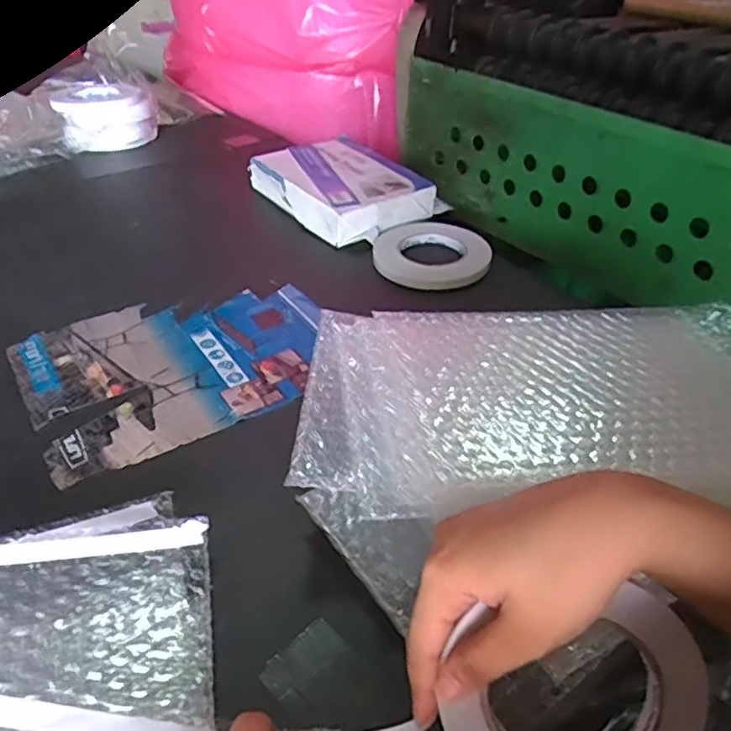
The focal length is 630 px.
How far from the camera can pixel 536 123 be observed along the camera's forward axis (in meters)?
0.82

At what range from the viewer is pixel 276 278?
2.291 ft

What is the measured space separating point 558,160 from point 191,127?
0.64m

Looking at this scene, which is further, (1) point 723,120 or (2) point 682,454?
(1) point 723,120

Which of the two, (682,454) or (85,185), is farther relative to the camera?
(85,185)

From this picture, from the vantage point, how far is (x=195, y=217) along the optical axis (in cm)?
80.2

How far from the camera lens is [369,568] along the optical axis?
0.38 m

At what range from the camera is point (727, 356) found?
19.17 inches

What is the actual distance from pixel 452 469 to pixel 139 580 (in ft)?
0.66

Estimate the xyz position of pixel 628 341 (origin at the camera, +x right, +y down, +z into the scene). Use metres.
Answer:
(0.200, -0.018, 0.477)

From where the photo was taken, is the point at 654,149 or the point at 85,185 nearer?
the point at 654,149

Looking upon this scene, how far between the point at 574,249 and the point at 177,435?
1.986ft

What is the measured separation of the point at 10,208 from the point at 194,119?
1.336ft

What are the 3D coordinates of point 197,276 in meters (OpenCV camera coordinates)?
(-0.190, -0.101, 0.710)

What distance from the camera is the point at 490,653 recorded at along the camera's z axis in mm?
259

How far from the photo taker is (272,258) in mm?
733

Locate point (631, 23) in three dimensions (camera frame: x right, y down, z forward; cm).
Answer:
(44.8, -57.5, 105.3)

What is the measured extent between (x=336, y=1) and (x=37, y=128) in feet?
1.68

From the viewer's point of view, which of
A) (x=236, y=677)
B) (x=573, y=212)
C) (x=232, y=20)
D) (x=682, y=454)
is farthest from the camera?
(x=232, y=20)

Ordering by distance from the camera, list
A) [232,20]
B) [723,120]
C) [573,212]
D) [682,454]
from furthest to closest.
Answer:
[232,20] → [573,212] → [723,120] → [682,454]

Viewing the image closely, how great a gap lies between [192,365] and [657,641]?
421mm

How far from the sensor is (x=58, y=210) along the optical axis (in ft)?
2.65

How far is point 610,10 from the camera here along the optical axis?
1.01 m
